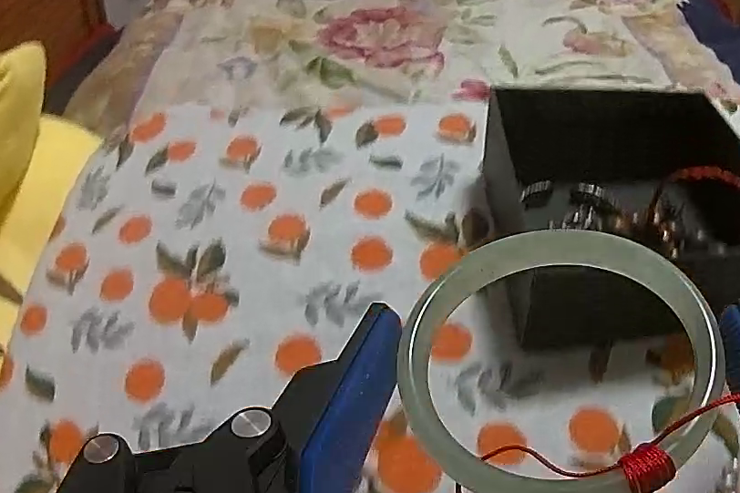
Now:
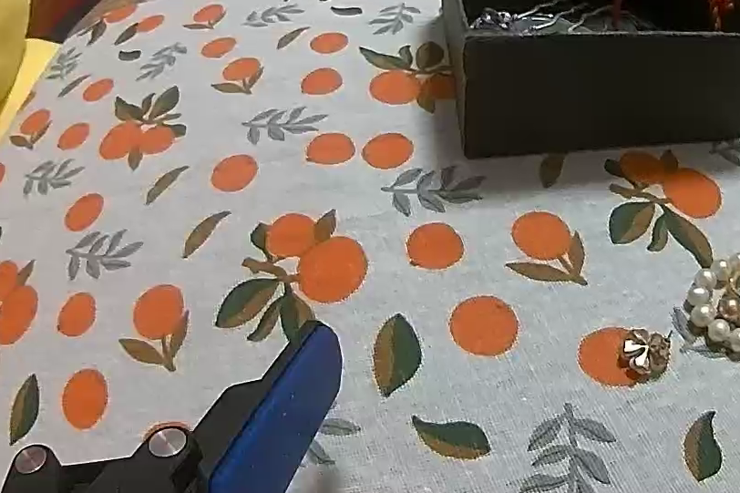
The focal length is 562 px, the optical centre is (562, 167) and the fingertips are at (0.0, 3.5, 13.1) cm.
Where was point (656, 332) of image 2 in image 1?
out of view
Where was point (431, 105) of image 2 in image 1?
[483, 291]
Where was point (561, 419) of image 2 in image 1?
out of view
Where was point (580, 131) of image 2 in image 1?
[627, 328]
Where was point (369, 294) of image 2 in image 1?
[448, 490]
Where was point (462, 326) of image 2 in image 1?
out of view
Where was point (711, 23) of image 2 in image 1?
out of view
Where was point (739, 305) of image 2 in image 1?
out of view
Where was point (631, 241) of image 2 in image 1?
[669, 433]
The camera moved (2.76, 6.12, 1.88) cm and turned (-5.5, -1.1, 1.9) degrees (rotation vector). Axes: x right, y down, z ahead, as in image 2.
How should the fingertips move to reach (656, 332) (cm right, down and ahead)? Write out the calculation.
Same point in image 1: out of view, so can't triangulate
Depth ≈ 17.3 cm
Right of the camera ≈ 3.0 cm
Down from the camera ≈ 5.3 cm
Offset = (right, down, depth) − fingertips = (3.0, 5.3, 17.3) − (0.0, 3.5, 13.1) = (3.0, 1.8, 4.2) cm
Is that point where the fingertips would close? no
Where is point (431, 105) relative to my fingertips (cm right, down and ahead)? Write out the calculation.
Same point in image 1: (483, 291)
Lens distortion: small
Without the rotation = (483, 291) rotated by (5.5, 1.1, -1.9) degrees = (498, 238)
Parallax in y = 238 − 105 = 133 px
Pixels from centre = 238 − 167 = 71 px
Depth = (focal length × move down − pixels from centre × move ahead) / parallax = (562 × 6.12 − 71 × 1.88) / 133 = (3439.44 − 133.48) / 133 = 3305.96 / 133 = 24.9 cm
Right of the camera = (x − centre x) × depth / focal length = (431 − 562) × 24.9 / 562 = -5.8 cm
Down from the camera = (y − centre y) × depth / focal length = (105 − 167) × 24.9 / 562 = -2.7 cm
Offset = (right, down, depth) − fingertips = (-5.8, -2.7, 24.9) − (0.0, 3.5, 13.1) = (-5.8, -6.2, 11.8) cm
Is that point where the fingertips would close? no
